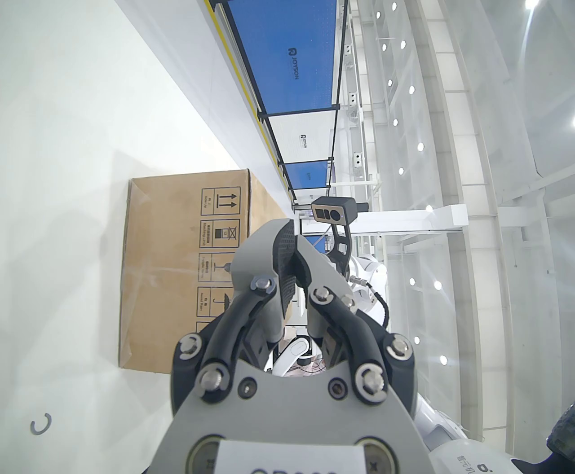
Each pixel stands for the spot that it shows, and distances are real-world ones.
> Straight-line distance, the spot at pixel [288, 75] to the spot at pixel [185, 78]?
Somewhere around 1.50m.
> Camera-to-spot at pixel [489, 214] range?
Estimated at 4.14m.
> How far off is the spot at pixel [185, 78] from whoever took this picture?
The spot at pixel [185, 78] sits about 1.37m away.
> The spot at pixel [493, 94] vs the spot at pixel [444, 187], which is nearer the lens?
The spot at pixel [493, 94] is nearer the lens.
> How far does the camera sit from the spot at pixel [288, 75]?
Close to 2.44m.
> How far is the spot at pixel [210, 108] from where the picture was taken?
Approximately 1.71m.
